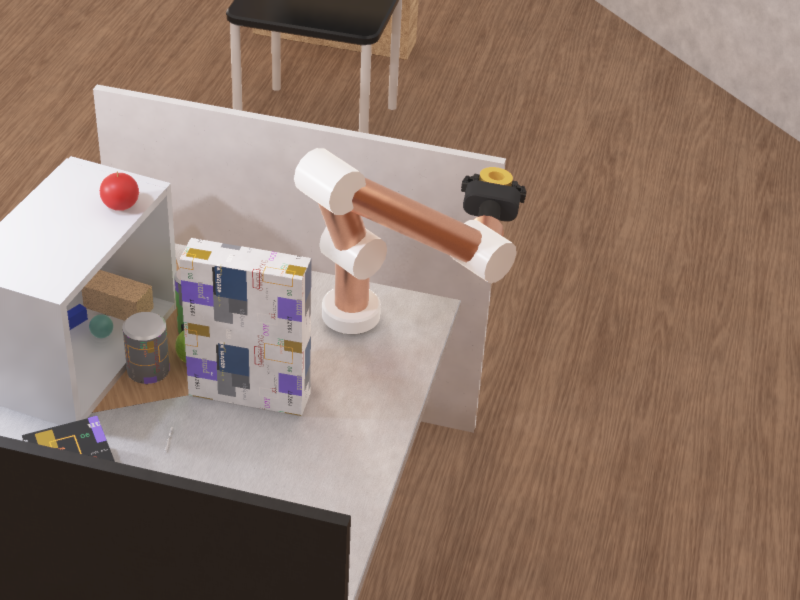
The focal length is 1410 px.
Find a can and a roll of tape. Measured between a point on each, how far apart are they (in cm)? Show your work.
Can: pixel (146, 347), depth ≈ 239.7 cm
Roll of tape: pixel (496, 176), depth ≈ 275.3 cm
Difference across the image ≈ 70.0 cm
Depth difference = 275.3 − 239.7 = 35.6 cm
Total distance = √(difference across the image² + depth difference²) = √(70.0² + 35.6²) = 78.5 cm
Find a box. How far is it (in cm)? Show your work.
Pixel: (247, 325)
Opposite edges: (184, 327), (310, 327)
Span in pixels = 310 − 184 = 126 px
Physical span ≈ 21.2 cm
Depth = focal length × physical span / span in pixels = 1410 × 21.2 / 126 = 237.2 cm
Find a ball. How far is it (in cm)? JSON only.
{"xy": [101, 326], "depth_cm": 249.2}
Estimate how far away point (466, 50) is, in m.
4.736
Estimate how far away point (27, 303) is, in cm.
221.3
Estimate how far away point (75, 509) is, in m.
1.997
